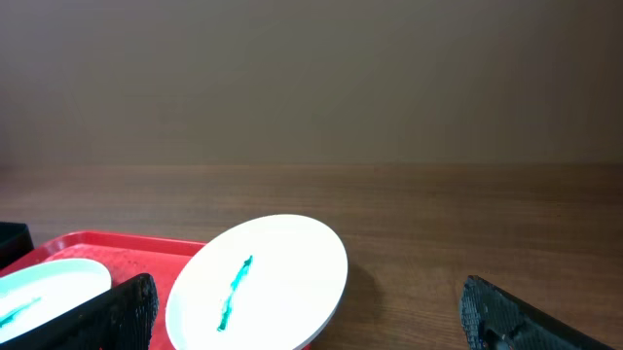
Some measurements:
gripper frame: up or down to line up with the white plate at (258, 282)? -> down
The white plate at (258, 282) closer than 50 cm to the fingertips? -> yes
